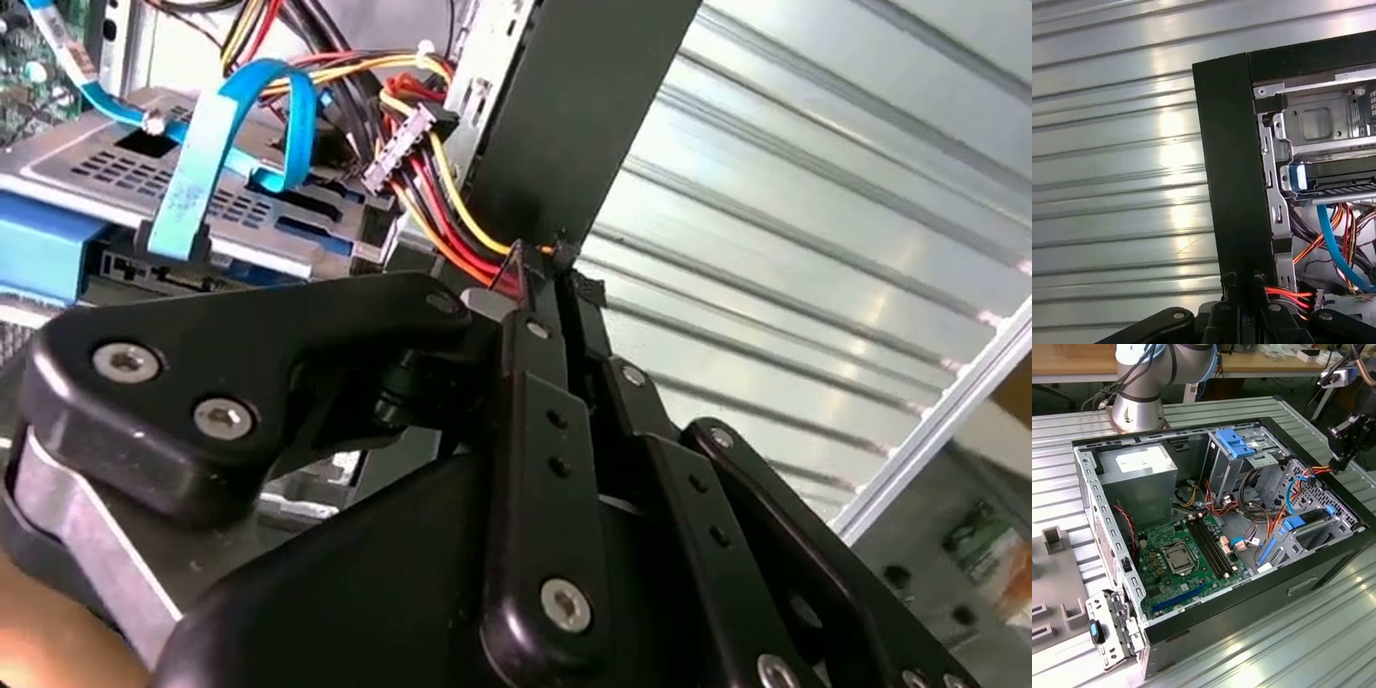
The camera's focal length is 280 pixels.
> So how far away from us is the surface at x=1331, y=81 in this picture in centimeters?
about 17.5cm
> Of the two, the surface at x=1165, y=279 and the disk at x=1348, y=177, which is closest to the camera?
the disk at x=1348, y=177
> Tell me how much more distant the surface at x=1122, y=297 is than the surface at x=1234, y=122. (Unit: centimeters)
about 21.1cm
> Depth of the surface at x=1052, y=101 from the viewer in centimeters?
about 39.1cm
